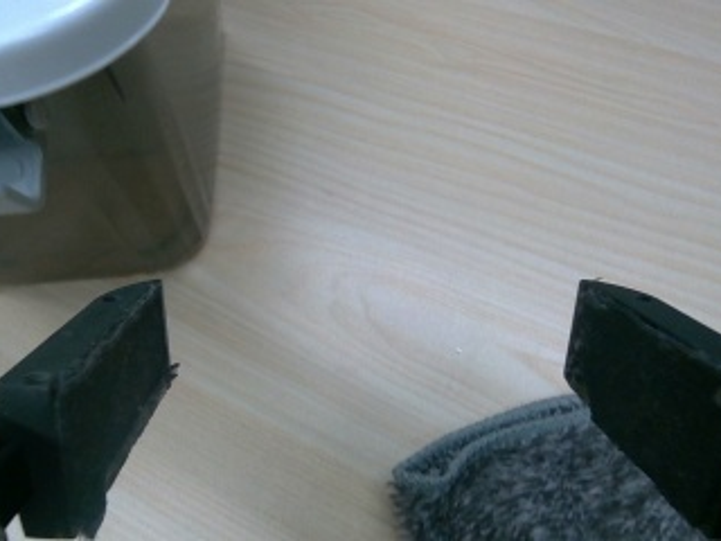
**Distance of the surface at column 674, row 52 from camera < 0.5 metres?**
yes

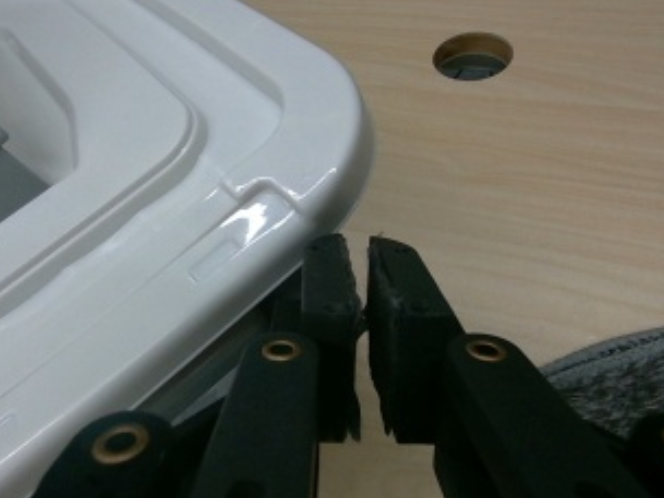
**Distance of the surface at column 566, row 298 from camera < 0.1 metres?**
no

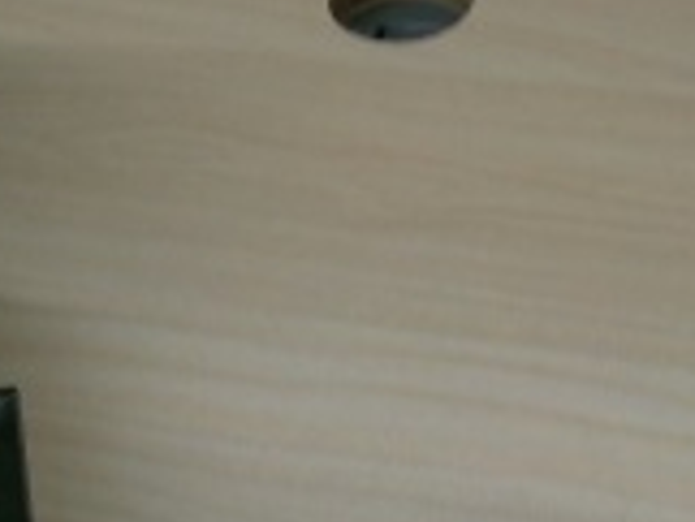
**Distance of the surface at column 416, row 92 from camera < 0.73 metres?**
yes

